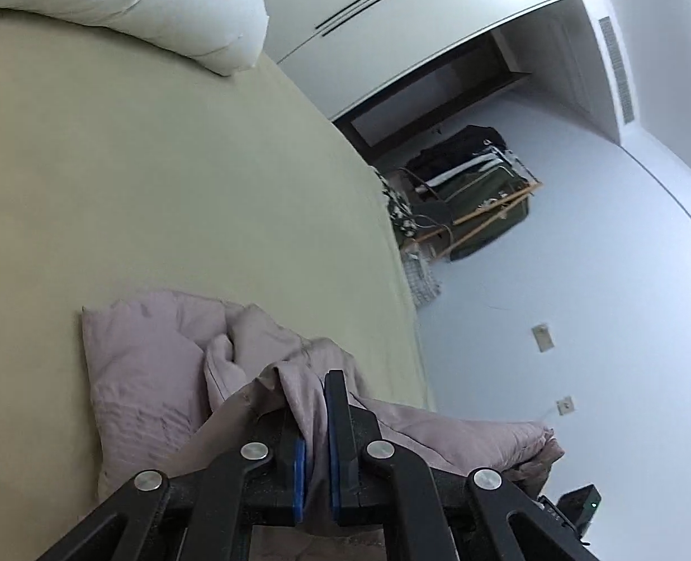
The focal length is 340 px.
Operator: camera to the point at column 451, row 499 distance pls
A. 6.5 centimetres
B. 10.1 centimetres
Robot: A
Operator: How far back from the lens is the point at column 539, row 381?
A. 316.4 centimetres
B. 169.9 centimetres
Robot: B
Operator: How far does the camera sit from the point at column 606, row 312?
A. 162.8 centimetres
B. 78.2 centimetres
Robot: A
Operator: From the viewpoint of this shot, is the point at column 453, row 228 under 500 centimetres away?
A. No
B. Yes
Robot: B
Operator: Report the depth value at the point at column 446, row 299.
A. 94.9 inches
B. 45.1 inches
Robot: A
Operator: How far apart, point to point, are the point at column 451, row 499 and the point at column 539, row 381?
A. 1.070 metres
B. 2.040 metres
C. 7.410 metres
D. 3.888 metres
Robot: B
